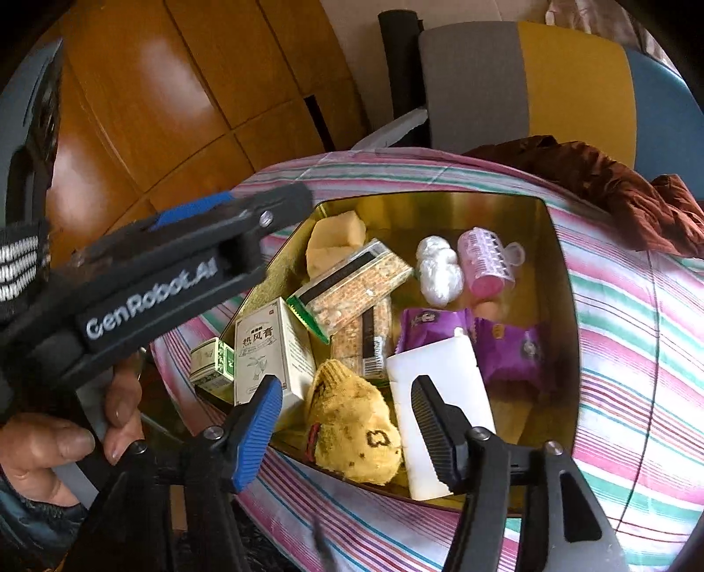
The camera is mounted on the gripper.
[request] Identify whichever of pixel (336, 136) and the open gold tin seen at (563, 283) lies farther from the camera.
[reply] Between pixel (336, 136) and the open gold tin seen at (563, 283), the object deeper in the scene is pixel (336, 136).
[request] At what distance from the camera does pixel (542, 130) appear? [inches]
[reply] Looking through the camera, pixel (542, 130) is about 20.9 in away.
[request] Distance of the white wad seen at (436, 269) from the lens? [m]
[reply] The white wad seen at (436, 269) sits 0.228 m from the camera.
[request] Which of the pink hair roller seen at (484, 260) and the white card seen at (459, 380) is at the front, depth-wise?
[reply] For the pink hair roller seen at (484, 260) versus the white card seen at (459, 380), closer to the camera is the white card.
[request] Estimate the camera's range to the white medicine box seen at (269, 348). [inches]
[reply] The estimated depth of the white medicine box seen at (269, 348) from the camera is 7.8 in.
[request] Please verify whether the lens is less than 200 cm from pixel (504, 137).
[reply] yes
